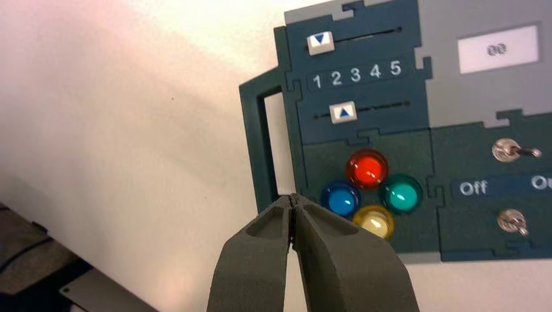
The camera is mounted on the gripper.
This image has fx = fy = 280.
[request] i need the depth for the bottom slider
Answer in cm. A rough figure will do. Answer in JSON.
[reply] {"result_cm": 21}
[request] Depth to point column 492, row 123, please. Answer in cm. A rough figure will do. Answer in JSON.
[reply] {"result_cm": 20}
[request] How far away from the viewer does point column 370, row 208 sit? Answer in cm. A rough figure will do. Answer in JSON.
[reply] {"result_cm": 22}
[request] Locate a red button and estimate the distance from the camera (cm). Answer in JSON.
[reply] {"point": [367, 169], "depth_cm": 21}
